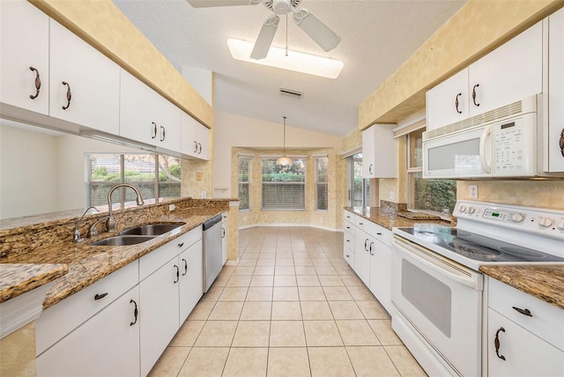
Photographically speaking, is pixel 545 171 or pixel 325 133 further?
pixel 325 133

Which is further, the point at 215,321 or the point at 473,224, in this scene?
the point at 215,321

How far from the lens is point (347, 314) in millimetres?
2162

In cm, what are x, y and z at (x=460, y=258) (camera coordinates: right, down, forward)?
(96, 38, 121)

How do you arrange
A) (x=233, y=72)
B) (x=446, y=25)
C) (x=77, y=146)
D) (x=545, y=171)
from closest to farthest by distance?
(x=545, y=171), (x=446, y=25), (x=233, y=72), (x=77, y=146)

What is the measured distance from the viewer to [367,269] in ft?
8.30

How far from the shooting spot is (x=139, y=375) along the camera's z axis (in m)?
1.29

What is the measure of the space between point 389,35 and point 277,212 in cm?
503

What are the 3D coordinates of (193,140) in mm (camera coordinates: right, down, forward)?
(-1171, -635, 2959)

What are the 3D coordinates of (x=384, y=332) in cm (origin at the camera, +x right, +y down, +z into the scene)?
(87, 123, 190)

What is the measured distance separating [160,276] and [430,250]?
1.81 m

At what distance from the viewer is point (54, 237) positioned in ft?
4.59

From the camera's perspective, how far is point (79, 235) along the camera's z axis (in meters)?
1.53

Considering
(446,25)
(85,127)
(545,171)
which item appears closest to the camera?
(545,171)

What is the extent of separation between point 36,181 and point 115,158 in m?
1.51

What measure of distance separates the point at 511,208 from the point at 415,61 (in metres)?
1.44

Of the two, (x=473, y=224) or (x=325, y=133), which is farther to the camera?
(x=325, y=133)

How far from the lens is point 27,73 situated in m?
1.02

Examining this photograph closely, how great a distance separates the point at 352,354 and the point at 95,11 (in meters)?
2.87

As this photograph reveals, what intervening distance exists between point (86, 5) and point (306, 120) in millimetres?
3959

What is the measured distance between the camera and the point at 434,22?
1707 mm

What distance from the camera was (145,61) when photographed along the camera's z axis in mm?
1865

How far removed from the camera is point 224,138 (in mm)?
5555
